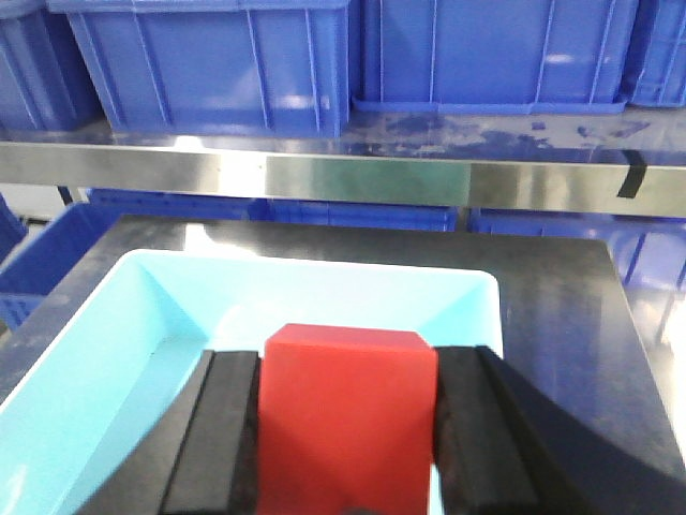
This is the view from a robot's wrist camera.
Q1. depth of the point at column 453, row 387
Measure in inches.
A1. I'd estimate 3.8 inches.

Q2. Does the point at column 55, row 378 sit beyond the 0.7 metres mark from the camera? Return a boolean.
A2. false

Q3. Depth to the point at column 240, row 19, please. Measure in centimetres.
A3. The point at column 240, row 19 sits about 59.4 centimetres away.

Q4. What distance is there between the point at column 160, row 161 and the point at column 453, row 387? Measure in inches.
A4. My estimate is 23.7 inches.

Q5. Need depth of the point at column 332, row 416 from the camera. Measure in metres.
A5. It's about 0.102 metres away.

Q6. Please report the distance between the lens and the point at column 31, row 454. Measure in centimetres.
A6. The point at column 31, row 454 sits about 35.9 centimetres away.

